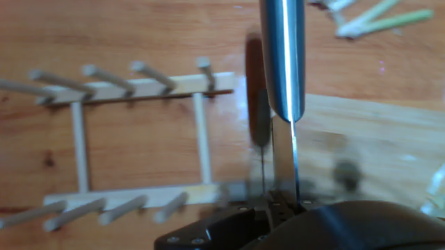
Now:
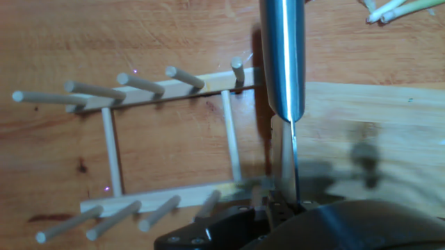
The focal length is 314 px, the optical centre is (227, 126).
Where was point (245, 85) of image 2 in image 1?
[216, 89]
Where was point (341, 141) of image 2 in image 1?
[309, 150]
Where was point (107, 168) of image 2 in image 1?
[74, 164]
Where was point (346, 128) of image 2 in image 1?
[314, 138]
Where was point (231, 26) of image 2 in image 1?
[208, 31]
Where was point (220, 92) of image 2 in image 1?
[192, 94]
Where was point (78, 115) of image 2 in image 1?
[48, 108]
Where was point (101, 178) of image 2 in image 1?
[68, 173]
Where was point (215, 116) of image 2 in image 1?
[187, 118]
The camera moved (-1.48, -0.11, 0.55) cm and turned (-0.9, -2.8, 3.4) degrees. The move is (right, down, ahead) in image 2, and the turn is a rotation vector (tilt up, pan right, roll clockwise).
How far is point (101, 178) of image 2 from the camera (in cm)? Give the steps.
In image 1: (68, 173)
Lens distortion: small
With the camera's turn undone = (68, 173) rotated by (0.9, 2.8, -3.4) degrees = (90, 176)
Disparity in x = 90 - 101 = -11 px
Pixels from centre = 90 - 227 = -137 px
Depth = (focal length * move right - pixels from centre * move ahead) / disparity = (314 * (-1.48) - (-137) * 0.55) / (-11) = (-464.72 - (-75.35)) / (-11) = -389.37 / (-11) = 35.4 cm
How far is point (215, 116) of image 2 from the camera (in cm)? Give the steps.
In image 1: (187, 118)
Lens distortion: small
With the camera's turn undone = (187, 118) rotated by (0.9, 2.8, -3.4) degrees = (202, 115)
Disparity in x = 202 - 215 = -13 px
Pixels from centre = 202 - 227 = -25 px
Depth = (focal length * move right - pixels from centre * move ahead) / disparity = (314 * (-1.48) - (-25) * 0.55) / (-13) = (-464.72 - (-13.75)) / (-13) = -450.97 / (-13) = 34.7 cm
